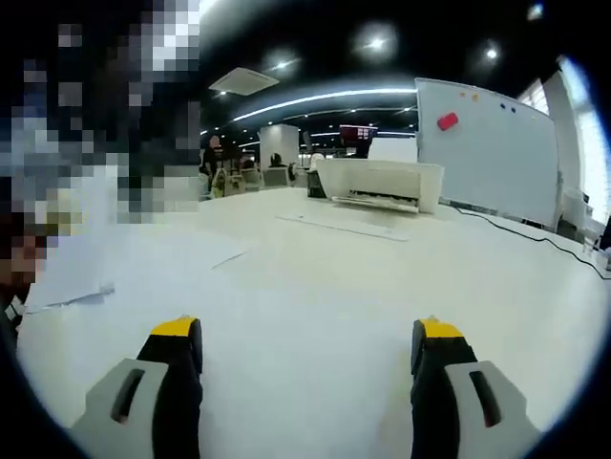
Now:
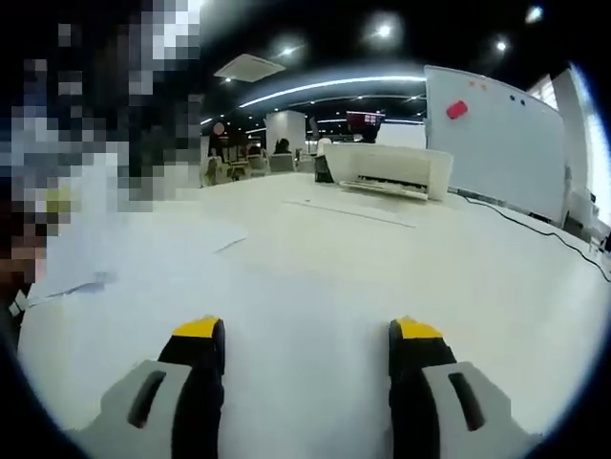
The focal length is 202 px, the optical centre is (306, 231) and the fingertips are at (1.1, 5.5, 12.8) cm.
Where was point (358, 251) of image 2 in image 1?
[350, 265]
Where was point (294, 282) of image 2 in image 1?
[291, 296]
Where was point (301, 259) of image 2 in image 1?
[296, 274]
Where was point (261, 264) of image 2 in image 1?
[258, 278]
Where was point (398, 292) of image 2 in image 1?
[391, 303]
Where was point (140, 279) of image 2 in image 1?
[142, 291]
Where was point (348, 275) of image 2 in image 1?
[342, 289]
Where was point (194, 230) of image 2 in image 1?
[193, 245]
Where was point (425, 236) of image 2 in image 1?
[416, 249]
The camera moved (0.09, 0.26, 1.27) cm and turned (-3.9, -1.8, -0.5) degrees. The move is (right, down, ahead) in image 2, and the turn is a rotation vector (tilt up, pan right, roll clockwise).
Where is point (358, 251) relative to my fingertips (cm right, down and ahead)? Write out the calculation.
Same point in image 1: (350, 265)
Lens distortion: small
Without the rotation = (350, 265) rotated by (3.9, 1.8, 0.5) degrees = (356, 252)
Parallax in x = 356 - 358 = -2 px, too small to triangulate
Depth by eye ≈ 22.3 cm
Right of the camera ≈ 5.9 cm
Down from the camera ≈ 2.2 cm
Offset = (right, down, depth) - fingertips = (5.9, 2.2, 22.3) - (1.1, 5.5, 12.8) = (4.8, -3.3, 9.5) cm
Between the fingers? no
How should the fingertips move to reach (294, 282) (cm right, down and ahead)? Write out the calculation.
Same point in image 1: (291, 296)
Lens distortion: small
Without the rotation = (291, 296) rotated by (3.9, 1.8, 0.5) degrees = (297, 281)
Parallax in x = 297 - 294 = 3 px, too small to triangulate
Depth by eye ≈ 16.8 cm
Right of the camera = (x - centre x) · depth / focal length = (294 - 306) · 16.8 / 202 = -1.0 cm
Down from the camera = (y - centre y) · depth / focal length = (282 - 231) · 16.8 / 202 = 4.2 cm
Offset = (right, down, depth) - fingertips = (-1.0, 4.2, 16.8) - (1.1, 5.5, 12.8) = (-2.1, -1.3, 4.0) cm
Between the fingers? no
